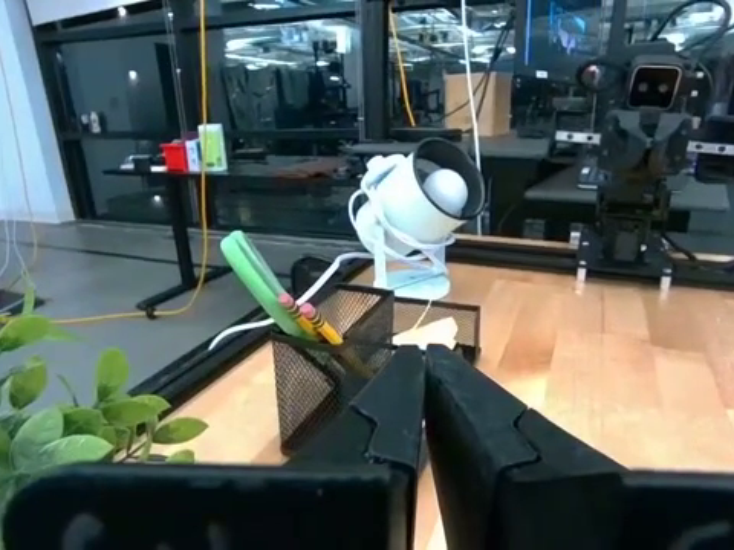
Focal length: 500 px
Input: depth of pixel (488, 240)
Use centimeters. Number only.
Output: 85.2
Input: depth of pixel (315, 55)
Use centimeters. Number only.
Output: 336.8
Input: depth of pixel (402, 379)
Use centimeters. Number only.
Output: 8.4
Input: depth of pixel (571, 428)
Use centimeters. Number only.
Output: 38.8
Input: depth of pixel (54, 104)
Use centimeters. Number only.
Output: 403.3
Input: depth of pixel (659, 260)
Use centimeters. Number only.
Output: 67.8
